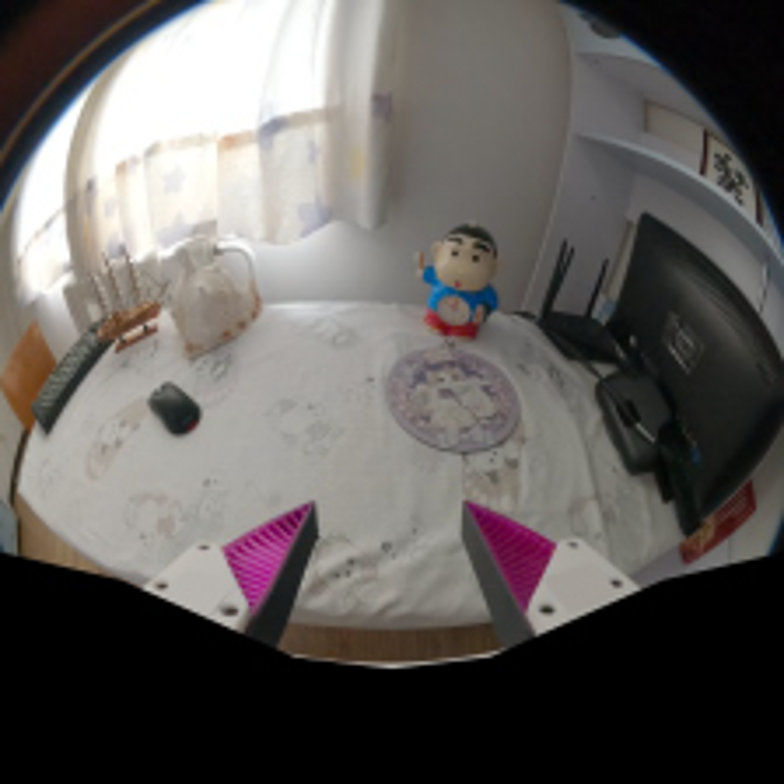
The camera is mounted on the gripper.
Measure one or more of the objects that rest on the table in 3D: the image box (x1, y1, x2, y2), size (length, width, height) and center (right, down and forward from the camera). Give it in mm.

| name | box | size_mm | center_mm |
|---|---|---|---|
| black computer mouse | [147, 382, 200, 434] | [112, 60, 31] | [-355, 27, 399] |

